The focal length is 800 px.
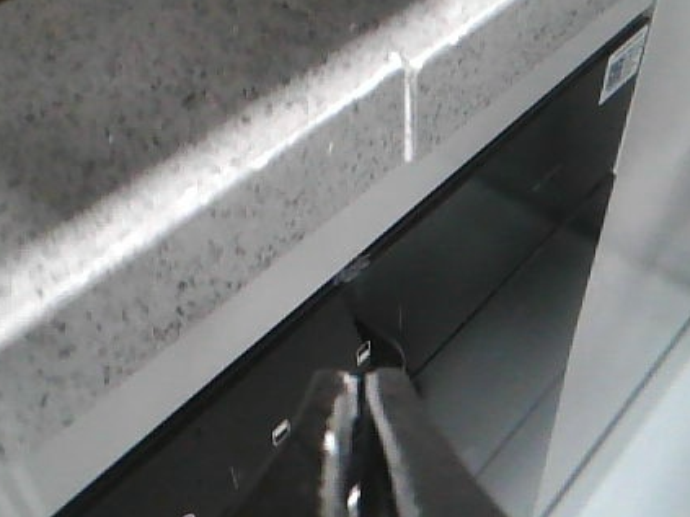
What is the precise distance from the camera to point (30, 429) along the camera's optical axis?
185mm

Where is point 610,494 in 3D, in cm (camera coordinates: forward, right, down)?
(102.7, 33.1, 29.2)

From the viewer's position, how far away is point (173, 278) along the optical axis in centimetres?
19.8

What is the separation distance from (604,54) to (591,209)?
14.1 cm

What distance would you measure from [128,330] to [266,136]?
0.059 meters

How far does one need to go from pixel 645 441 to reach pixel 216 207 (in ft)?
3.280

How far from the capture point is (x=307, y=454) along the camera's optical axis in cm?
8.9

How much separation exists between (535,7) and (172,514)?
21.5cm

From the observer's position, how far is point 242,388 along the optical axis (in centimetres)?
28.1

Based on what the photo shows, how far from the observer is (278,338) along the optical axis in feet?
0.921

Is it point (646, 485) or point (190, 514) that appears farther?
point (646, 485)

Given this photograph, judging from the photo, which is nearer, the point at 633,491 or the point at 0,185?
the point at 0,185

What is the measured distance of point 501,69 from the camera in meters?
0.265

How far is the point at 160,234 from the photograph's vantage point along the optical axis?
7.40 inches

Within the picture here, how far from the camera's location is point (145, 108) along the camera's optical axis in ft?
0.710

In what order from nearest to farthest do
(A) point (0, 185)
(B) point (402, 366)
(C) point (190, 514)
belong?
(A) point (0, 185), (C) point (190, 514), (B) point (402, 366)

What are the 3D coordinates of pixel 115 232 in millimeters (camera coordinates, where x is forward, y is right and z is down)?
(186, -53, -6)

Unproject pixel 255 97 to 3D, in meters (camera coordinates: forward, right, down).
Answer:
(0.219, -0.025, -0.044)

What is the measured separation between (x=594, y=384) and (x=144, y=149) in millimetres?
669

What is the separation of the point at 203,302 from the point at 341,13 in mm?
100

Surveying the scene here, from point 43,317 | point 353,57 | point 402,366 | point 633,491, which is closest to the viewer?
point 43,317

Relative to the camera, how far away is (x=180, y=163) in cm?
20.1

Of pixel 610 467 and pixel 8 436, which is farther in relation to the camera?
pixel 610 467
